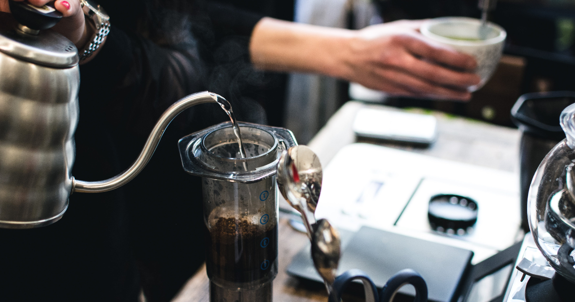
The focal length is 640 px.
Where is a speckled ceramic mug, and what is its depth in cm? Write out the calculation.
Location: (469, 40)
Edges: (431, 19), (500, 58)
Span in the image = √((500 − 431)² + (58 − 19)²) = 79 px
Real span ≈ 10.9 cm
Depth = focal length × real span ÷ span in the image = 640 × 10.9 ÷ 79 = 88.3 cm
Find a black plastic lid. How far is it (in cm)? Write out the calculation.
Location: (452, 213)
Edges: (428, 212), (477, 215)
Span in the image = √((477 − 428)² + (215 − 212)²) = 49 px
Real span ≈ 6.2 cm
Depth = focal length × real span ÷ span in the image = 640 × 6.2 ÷ 49 = 81.0 cm
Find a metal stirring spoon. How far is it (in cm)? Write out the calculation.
Location: (300, 181)
Edges: (295, 145), (310, 238)
Span in the image = √((310 − 295)² + (238 − 145)²) = 94 px
Real span ≈ 7.6 cm
Depth = focal length × real span ÷ span in the image = 640 × 7.6 ÷ 94 = 51.7 cm
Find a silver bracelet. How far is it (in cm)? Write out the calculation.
Location: (95, 42)
Edges: (80, 61), (109, 23)
Span in the image = √((109 − 80)² + (61 − 23)²) = 48 px
Real span ≈ 4.8 cm
Depth = focal length × real span ÷ span in the image = 640 × 4.8 ÷ 48 = 64.0 cm
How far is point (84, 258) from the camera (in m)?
0.795
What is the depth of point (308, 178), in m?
0.523
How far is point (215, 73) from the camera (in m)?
0.960
